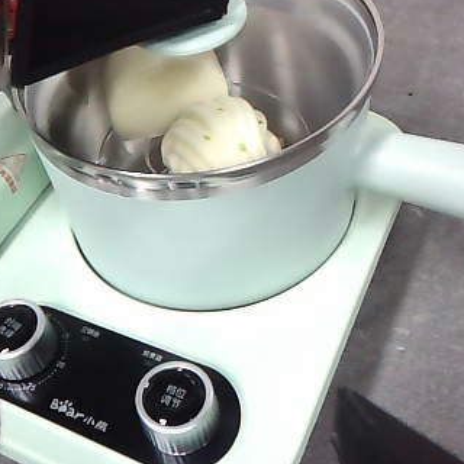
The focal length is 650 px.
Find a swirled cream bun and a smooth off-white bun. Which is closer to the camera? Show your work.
Swirled cream bun: at (222, 137), depth ≈ 29.2 cm
Smooth off-white bun: at (145, 93), depth ≈ 32.3 cm
Comparison: 29.2 < 32.3
Answer: swirled cream bun
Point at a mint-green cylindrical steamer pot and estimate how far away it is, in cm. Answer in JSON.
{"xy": [210, 222], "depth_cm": 26.2}
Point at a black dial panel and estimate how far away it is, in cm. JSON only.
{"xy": [109, 395], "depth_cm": 29.3}
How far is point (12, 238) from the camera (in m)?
0.361
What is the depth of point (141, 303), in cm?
32.2
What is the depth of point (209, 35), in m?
0.266
